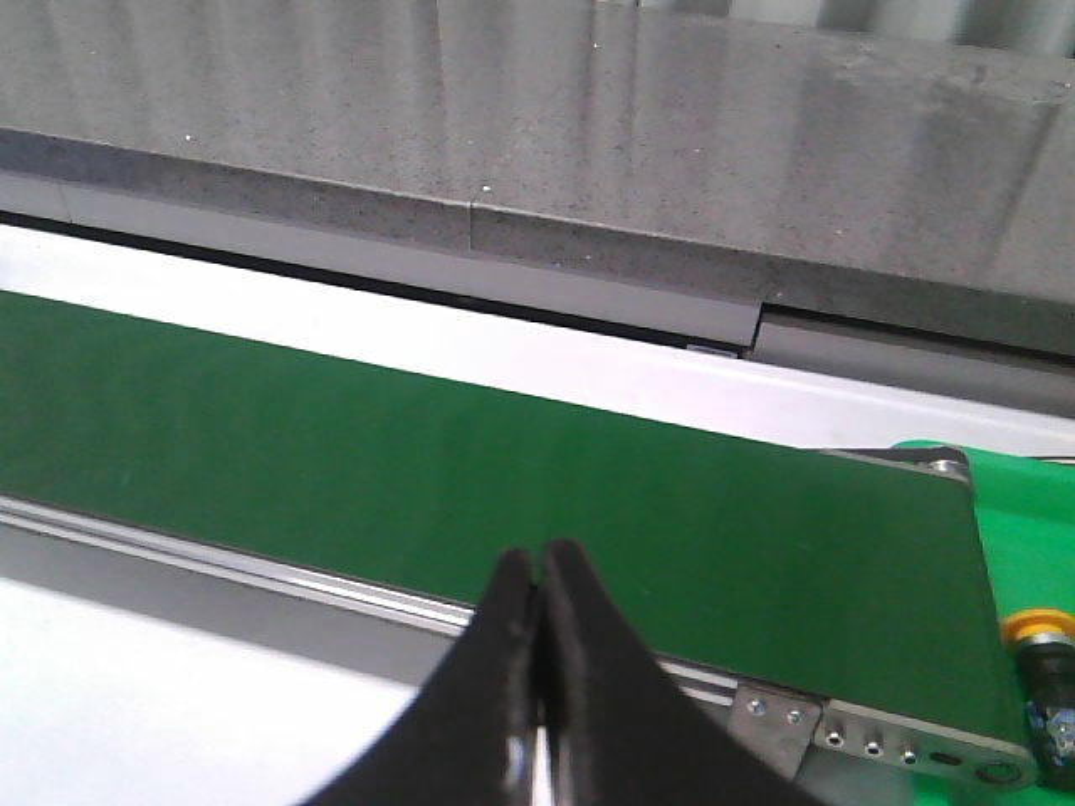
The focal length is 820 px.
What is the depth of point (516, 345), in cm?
63.4
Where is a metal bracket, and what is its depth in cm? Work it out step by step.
Position in the image: (775, 722)
Opposite edges: (730, 712), (810, 743)
Apparent span = √((810 − 730)² + (743 − 712)²) = 86 px
Real span ≈ 3.5 cm
Depth = focal length × real span / apparent span = 820 × 3.5 / 86 = 33.4 cm
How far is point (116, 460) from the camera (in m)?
0.416
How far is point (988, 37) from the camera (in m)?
1.030
